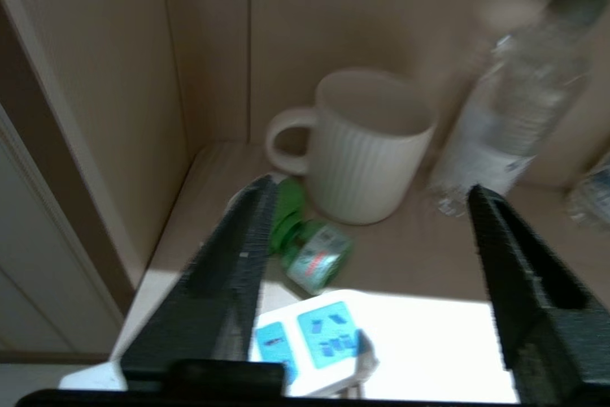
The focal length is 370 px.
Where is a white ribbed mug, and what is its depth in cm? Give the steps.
Position in the image: (362, 188)
Edges: (308, 190), (410, 85)
Apparent span = sqrt((410 - 308)**2 + (190 - 85)**2) = 146 px
Actual span ~ 12.4 cm
Depth = focal length * actual span / apparent span = 370 * 12.4 / 146 = 31.4 cm
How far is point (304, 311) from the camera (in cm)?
23.1
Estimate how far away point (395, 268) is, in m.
0.30
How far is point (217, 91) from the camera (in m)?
0.33
